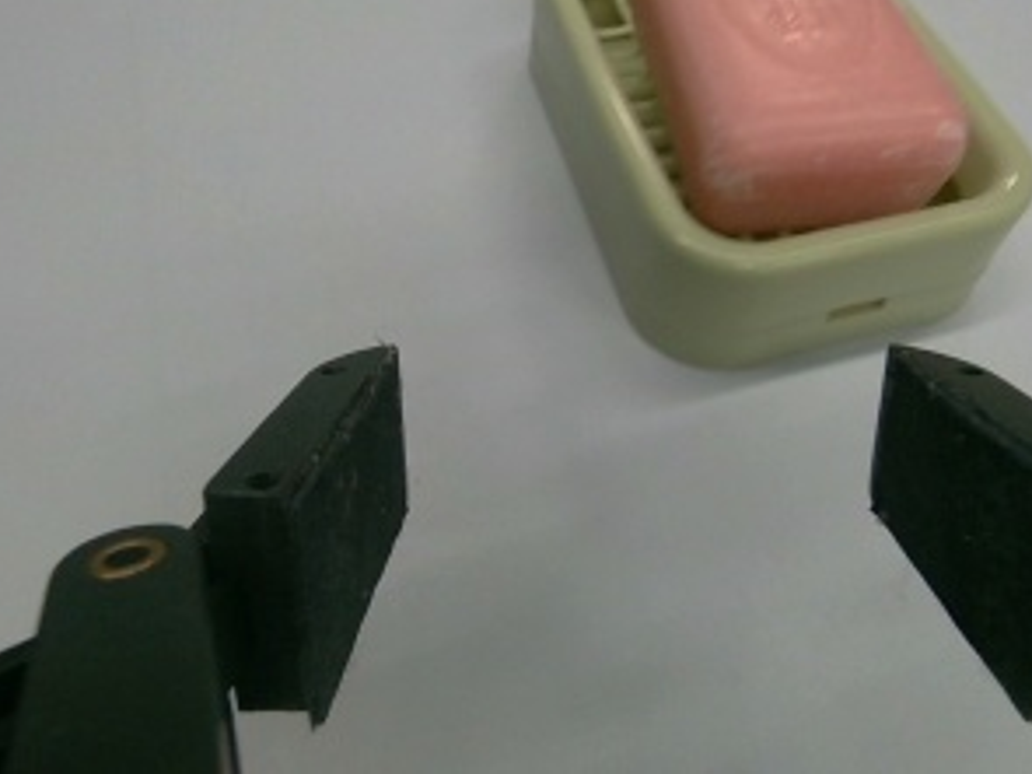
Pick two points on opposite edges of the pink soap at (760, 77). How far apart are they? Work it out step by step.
Actual size ~ 5.3 cm
Endpoints: (663, 102), (917, 39)
Size in the image = sqrt((917 - 663)**2 + (102 - 39)**2) = 262 px
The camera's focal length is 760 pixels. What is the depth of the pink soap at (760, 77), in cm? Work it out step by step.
Distance from the camera = focal length * actual size / size in the image = 760 * 5.3 / 262 = 15.4 cm
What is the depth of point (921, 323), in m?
0.173
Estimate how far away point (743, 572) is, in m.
0.143
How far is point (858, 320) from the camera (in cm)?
16.5
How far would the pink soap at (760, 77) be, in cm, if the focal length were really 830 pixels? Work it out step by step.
Distance from the camera = focal length * actual size / size in the image = 830 * 5.3 / 262 = 16.8 cm
